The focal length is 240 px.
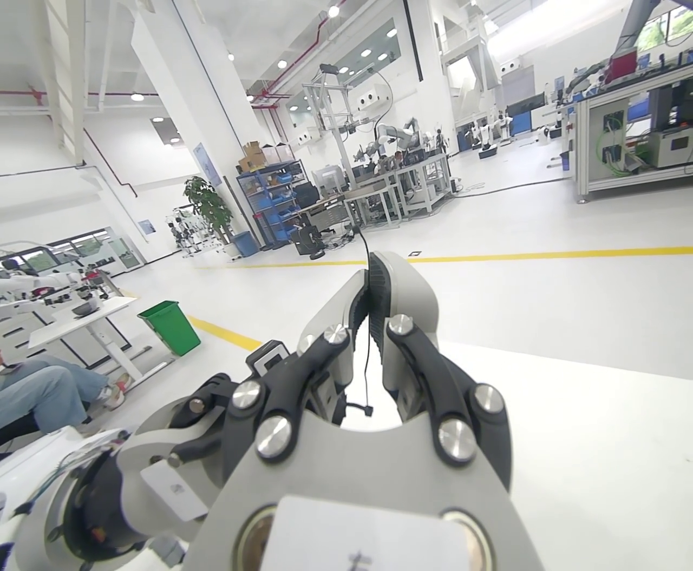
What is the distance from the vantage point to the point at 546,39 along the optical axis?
15.376 feet

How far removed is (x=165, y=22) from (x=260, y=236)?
3.550 m

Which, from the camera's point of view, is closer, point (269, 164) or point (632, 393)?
point (632, 393)

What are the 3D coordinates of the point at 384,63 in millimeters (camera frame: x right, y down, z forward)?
(401, -4908, 5800)

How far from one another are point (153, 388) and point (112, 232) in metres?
6.071

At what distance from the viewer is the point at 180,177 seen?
20.612 ft

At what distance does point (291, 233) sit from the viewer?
3.988 meters

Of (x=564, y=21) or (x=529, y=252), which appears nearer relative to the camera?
(x=529, y=252)

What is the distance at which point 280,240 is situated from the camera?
4978 mm

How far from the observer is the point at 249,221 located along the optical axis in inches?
191.16

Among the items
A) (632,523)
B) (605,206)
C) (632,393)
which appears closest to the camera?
(632,523)

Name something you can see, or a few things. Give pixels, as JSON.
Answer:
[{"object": "zip tie", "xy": [368, 351]}]

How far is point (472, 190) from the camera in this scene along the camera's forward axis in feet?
13.543

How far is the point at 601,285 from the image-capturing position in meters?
1.375

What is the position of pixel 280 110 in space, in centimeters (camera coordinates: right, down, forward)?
(-233.2, -422.1, 647.3)

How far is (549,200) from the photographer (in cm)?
268.2

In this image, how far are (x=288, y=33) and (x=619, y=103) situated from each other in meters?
6.166

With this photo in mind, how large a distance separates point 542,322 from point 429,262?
1.142 metres
